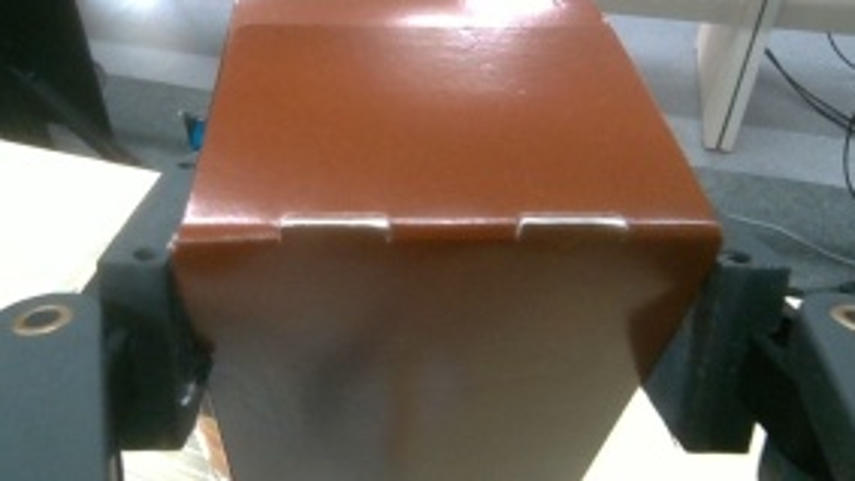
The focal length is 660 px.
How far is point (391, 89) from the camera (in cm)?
8.3
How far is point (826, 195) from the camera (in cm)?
142.6
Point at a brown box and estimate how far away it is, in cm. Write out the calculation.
Position in the image: (448, 243)
Edges: (176, 251), (714, 251)
Apparent span = 714 − 176 = 538 px
Physical span ≈ 5.5 cm
Depth = focal length × physical span ÷ apparent span = 660 × 5.5 ÷ 538 = 6.7 cm
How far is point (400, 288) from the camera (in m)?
0.070
